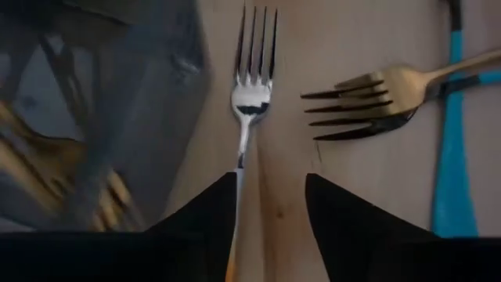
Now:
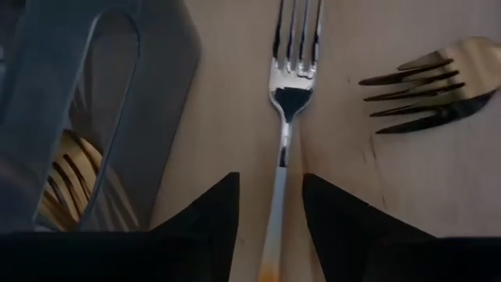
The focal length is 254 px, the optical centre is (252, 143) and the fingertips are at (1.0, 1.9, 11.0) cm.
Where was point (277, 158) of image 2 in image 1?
[236, 161]
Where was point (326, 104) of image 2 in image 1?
[280, 116]
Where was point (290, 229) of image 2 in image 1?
[246, 229]
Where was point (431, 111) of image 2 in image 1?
[366, 123]
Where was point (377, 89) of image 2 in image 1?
[319, 103]
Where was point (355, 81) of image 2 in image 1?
[302, 96]
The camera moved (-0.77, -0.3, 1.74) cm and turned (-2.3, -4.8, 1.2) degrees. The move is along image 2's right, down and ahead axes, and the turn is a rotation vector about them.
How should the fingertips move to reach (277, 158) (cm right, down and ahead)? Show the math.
Match in image 1: (236, 161)
Lens distortion: small
Corrected for the turn = (236, 161) rotated by (2.3, 4.8, -1.2) degrees = (258, 151)
Disparity in x = 258 - 277 = -19 px
Pixels from centre = 258 - 252 = 6 px
Depth = (focal length · move right - pixels from centre · move ahead) / disparity = (254 · (-0.77) - 6 · 1.74) / (-19) = (-195.58 - 10.44) / (-19) = -206.02 / (-19) = 10.8 cm
Right of the camera = (x - centre x) · depth / focal length = (277 - 252) · 10.8 / 254 = 1.1 cm
Down from the camera = (y - centre y) · depth / focal length = (158 - 143) · 10.8 / 254 = 0.6 cm
From the fingertips = (right, down, depth) - fingertips = (1.1, 0.6, 10.8) - (1.0, 1.9, 11.0) = (0.1, -1.3, -0.2) cm
Between the fingers? maybe
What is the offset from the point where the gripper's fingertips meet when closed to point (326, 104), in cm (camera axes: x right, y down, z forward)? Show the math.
Match in image 1: (280, 116)
Lens distortion: small
Corrected for the turn = (280, 116) rotated by (2.3, 4.8, -1.2) degrees = (301, 104)
Disparity in x = 301 - 326 = -25 px
Pixels from centre = 301 - 252 = 49 px
Depth = (focal length · move right - pixels from centre · move ahead) / disparity = (254 · (-0.77) - 49 · 1.74) / (-25) = (-195.58 - 85.26) / (-25) = -280.84 / (-25) = 11.2 cm
Right of the camera = (x - centre x) · depth / focal length = (326 - 252) · 11.2 / 254 = 3.3 cm
Down from the camera = (y - centre y) · depth / focal length = (104 - 143) · 11.2 / 254 = -1.7 cm
From the fingertips = (right, down, depth) - fingertips = (3.3, -1.7, 11.2) - (1.0, 1.9, 11.0) = (2.3, -3.6, 0.2) cm
Between the fingers? no
